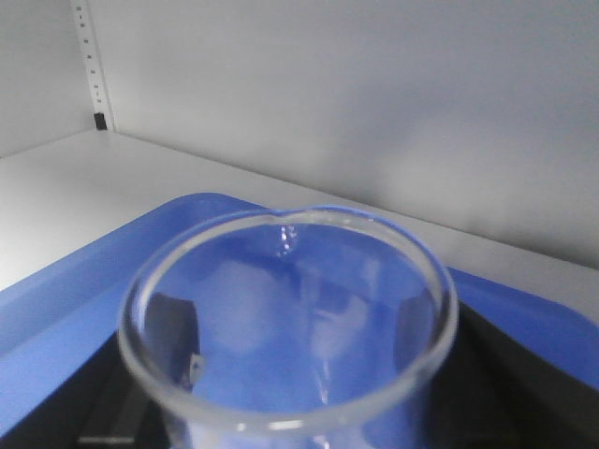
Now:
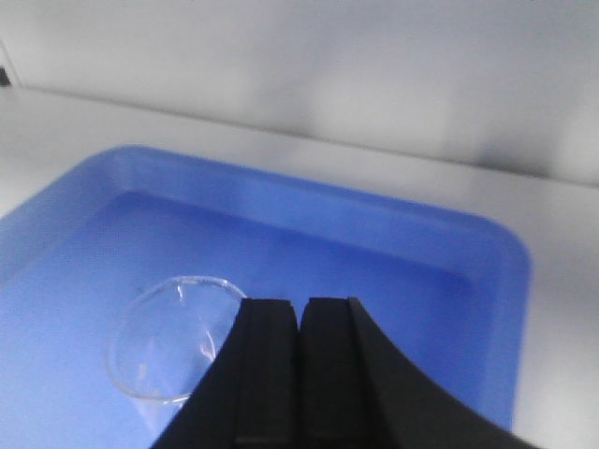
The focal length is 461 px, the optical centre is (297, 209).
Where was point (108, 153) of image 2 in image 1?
[193, 197]
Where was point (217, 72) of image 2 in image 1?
[298, 136]
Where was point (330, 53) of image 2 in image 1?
[409, 130]
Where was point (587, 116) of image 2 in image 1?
out of view
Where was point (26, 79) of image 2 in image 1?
[120, 125]
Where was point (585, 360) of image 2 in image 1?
out of view
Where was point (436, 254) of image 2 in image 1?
hidden
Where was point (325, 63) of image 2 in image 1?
[402, 138]
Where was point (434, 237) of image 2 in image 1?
[507, 315]
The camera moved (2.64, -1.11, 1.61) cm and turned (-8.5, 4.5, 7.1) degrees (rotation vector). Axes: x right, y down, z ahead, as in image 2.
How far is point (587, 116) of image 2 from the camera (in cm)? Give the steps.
In image 1: out of view, so can't triangulate
Depth by eye ≈ 33.3 cm
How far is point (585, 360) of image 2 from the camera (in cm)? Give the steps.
In image 1: out of view, so can't triangulate
Depth by eye ≈ 25.5 cm
